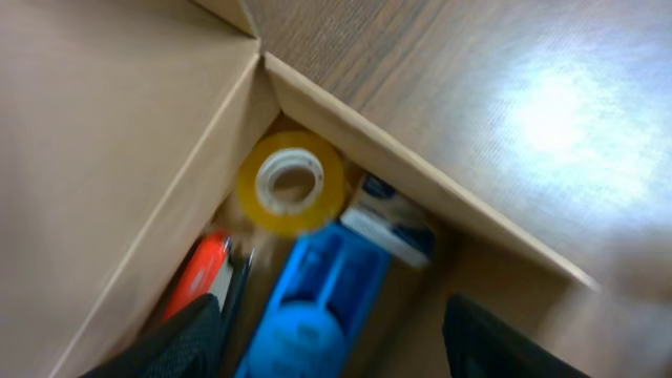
(1) What's the range from the camera to the blue plastic moulding (cm)? Roughly is fine. Digits only.
Solution: 19
